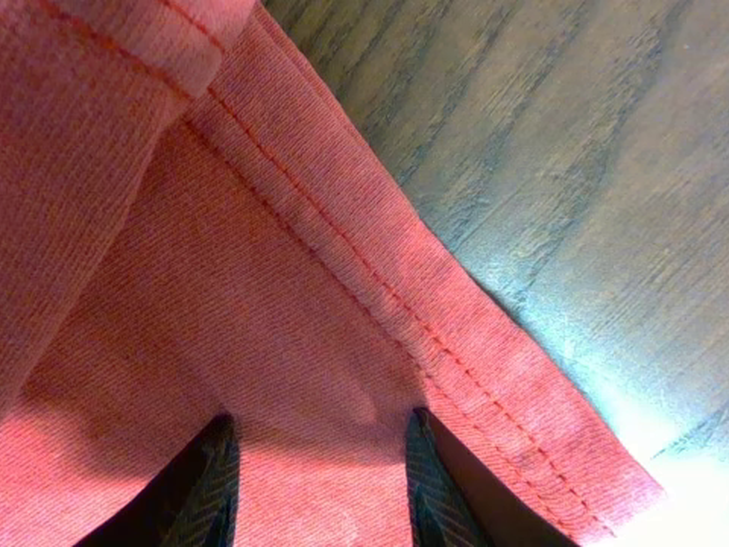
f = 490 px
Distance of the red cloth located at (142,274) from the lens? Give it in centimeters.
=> 8 centimeters.
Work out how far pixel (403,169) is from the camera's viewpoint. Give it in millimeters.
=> 84 millimeters.
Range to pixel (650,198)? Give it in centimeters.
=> 9 centimeters.
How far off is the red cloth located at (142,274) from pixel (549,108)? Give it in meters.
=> 0.07 meters.
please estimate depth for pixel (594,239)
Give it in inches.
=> 4 inches.
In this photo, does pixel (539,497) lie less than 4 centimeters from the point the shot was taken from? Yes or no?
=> No.
